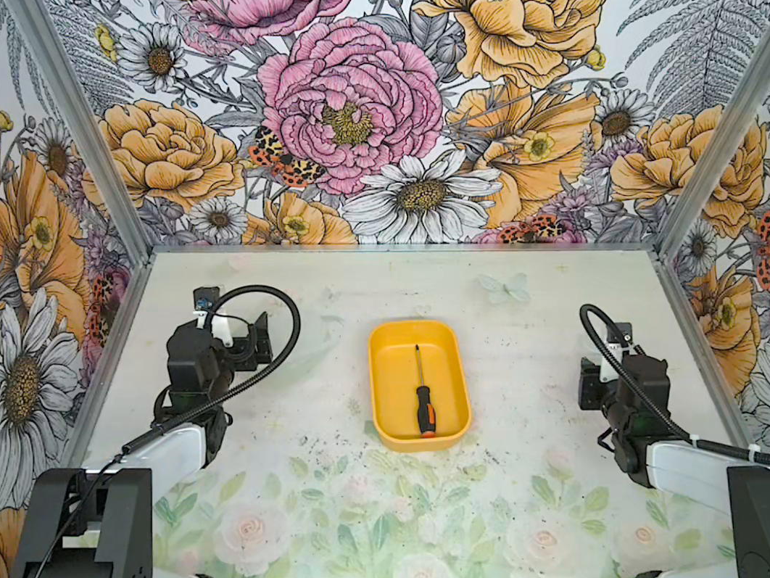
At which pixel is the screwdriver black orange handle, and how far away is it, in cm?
(426, 422), 93.0 cm
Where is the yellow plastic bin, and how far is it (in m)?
(396, 372), 1.044 m
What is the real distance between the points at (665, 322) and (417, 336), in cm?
52.1
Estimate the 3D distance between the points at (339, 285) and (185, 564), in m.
0.592
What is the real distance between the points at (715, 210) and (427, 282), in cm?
59.8
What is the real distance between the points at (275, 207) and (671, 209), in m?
0.868
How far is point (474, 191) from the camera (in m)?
1.165
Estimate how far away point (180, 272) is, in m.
1.200
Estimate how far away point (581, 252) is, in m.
1.262
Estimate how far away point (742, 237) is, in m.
1.028
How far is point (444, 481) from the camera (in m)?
0.901
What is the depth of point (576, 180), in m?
1.148
